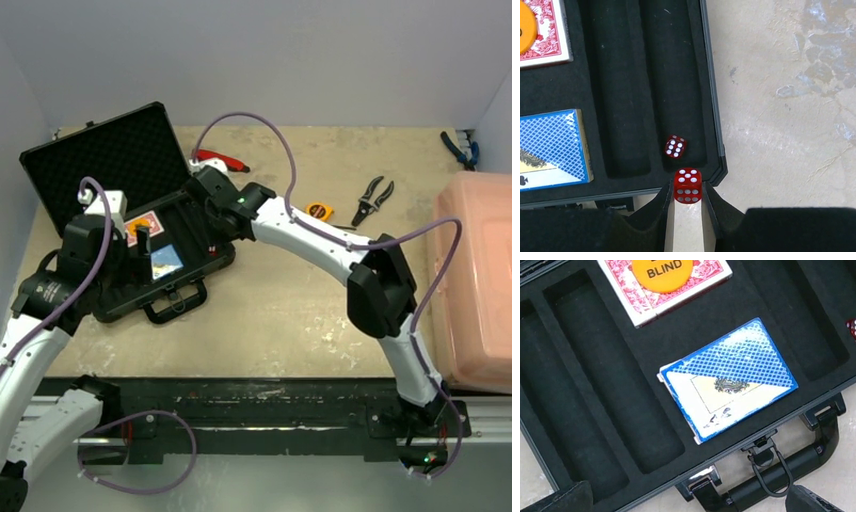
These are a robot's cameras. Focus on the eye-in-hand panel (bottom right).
The physical width of the blue card deck at pixel (728, 380) comes out to 64 mm.
A ruler laid along the blue card deck at pixel (728, 380) would read about 90 mm.
The distance separating the red card deck at pixel (623, 283) and the blue card deck at pixel (728, 380) is roughly 115 mm.
